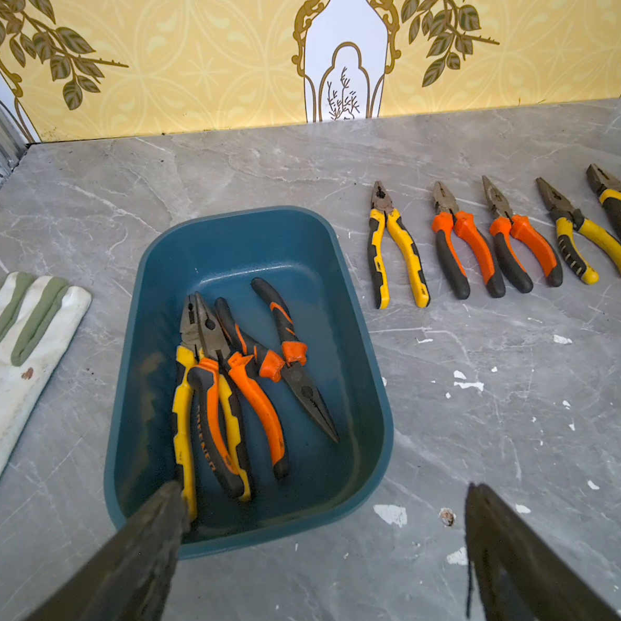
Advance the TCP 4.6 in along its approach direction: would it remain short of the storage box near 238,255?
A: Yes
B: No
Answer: A
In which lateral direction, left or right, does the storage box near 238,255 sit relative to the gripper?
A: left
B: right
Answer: A
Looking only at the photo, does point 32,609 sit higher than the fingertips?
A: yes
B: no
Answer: B
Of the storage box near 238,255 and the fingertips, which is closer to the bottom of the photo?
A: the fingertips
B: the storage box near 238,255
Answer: A
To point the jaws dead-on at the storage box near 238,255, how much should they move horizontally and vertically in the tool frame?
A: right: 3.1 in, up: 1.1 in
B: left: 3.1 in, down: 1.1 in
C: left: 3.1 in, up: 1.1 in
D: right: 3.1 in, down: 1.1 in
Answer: B
